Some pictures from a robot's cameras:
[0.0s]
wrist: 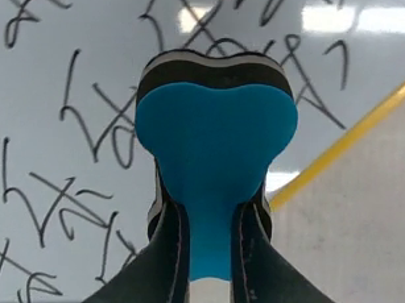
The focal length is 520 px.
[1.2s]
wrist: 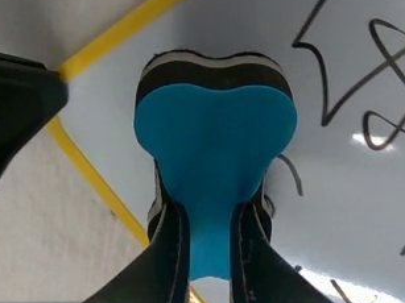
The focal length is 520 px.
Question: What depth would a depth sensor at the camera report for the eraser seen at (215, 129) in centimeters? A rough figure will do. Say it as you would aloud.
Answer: Thirteen centimetres.

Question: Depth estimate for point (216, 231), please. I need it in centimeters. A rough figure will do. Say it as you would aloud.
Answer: Fifteen centimetres.

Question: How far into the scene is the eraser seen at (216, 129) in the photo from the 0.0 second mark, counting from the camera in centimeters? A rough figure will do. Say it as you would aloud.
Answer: Thirteen centimetres.

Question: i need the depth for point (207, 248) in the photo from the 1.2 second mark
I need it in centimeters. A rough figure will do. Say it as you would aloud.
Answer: Fifteen centimetres.

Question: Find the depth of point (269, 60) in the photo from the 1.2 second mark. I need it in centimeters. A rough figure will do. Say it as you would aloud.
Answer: Fourteen centimetres.

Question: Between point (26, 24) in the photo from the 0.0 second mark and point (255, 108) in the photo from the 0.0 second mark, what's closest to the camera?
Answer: Point (255, 108) in the photo from the 0.0 second mark.

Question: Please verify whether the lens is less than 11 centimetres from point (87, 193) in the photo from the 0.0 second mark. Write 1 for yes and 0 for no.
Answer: 0

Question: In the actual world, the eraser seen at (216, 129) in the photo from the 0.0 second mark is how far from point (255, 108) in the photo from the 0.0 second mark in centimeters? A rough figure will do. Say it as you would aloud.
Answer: One centimetre.

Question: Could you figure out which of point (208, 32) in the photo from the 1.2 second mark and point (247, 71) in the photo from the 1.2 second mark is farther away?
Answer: Point (208, 32) in the photo from the 1.2 second mark.

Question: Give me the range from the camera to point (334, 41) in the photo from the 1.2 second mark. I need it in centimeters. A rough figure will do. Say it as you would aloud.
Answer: Fifteen centimetres.

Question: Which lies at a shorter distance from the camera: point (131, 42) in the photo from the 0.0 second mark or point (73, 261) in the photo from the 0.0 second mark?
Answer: Point (131, 42) in the photo from the 0.0 second mark.

